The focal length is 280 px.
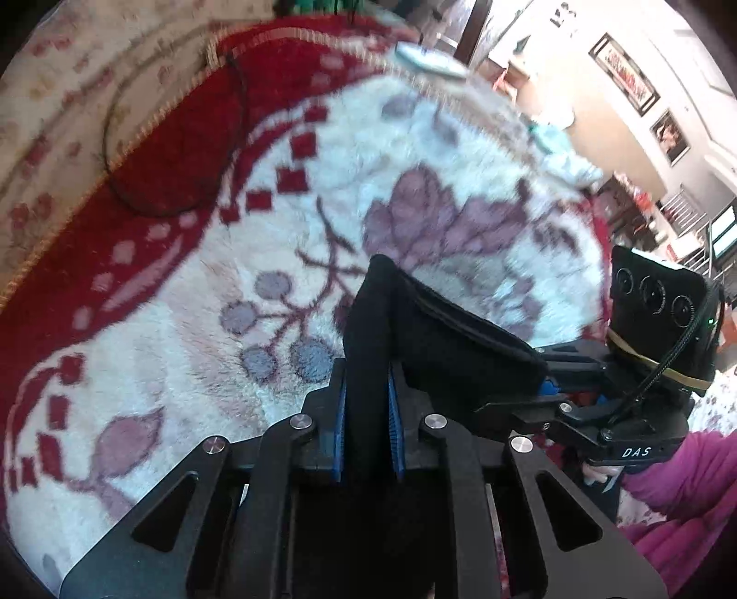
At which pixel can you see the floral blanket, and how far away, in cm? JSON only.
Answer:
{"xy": [415, 153], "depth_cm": 20.1}

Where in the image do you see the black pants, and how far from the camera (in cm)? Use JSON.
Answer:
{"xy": [441, 342], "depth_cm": 12.3}

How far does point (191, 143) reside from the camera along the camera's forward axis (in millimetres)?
181

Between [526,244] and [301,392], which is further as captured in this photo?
[526,244]

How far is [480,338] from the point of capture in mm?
120

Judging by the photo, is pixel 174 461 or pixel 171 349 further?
pixel 171 349

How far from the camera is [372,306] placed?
12.2 centimetres

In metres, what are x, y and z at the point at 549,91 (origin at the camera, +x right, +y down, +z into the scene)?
(2.741, -3.119, 2.649)

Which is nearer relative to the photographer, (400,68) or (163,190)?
(163,190)

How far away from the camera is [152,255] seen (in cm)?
15.9

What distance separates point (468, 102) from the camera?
0.25 meters

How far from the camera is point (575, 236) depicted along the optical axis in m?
0.21

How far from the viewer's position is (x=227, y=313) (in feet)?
0.51

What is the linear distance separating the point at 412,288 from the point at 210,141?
207mm

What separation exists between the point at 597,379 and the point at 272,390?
20.2 centimetres

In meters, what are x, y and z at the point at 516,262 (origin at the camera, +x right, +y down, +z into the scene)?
(0.125, -0.033, 0.209)

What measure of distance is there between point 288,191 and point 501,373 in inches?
7.73

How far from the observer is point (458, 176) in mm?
203

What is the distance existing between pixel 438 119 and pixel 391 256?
13.0 centimetres
